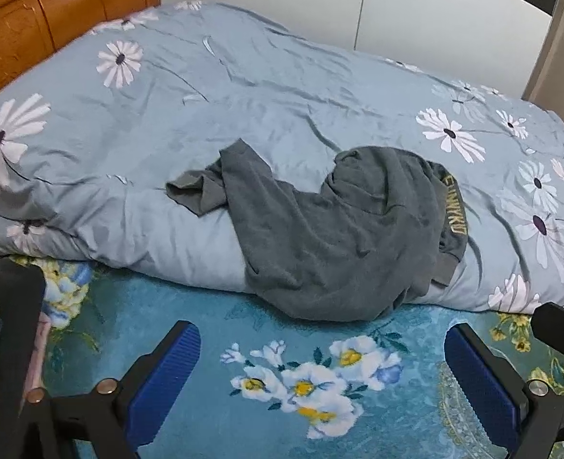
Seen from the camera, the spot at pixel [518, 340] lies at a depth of 12.8 inches.
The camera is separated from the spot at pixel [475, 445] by 9.4 inches.
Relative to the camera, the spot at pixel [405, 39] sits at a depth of 37.1 inches.
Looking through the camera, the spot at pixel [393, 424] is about 11.1 inches away.
